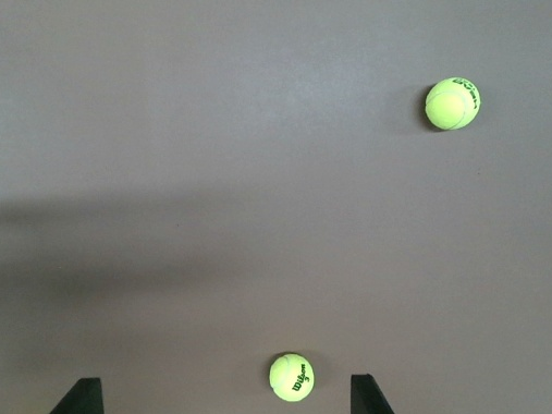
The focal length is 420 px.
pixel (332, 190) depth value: 61.2 cm
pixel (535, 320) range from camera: 66.9 cm
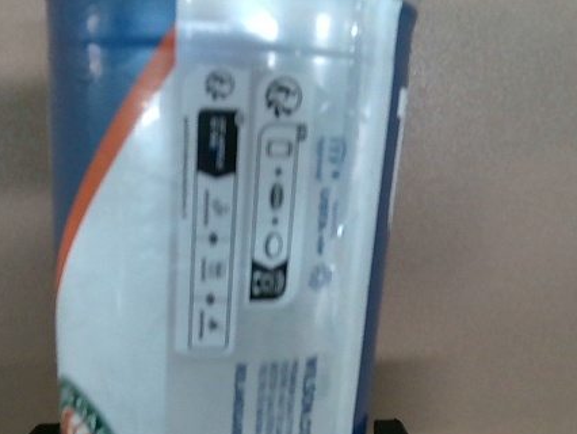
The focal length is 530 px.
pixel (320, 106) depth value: 9.3 cm
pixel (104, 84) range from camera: 8.8 cm
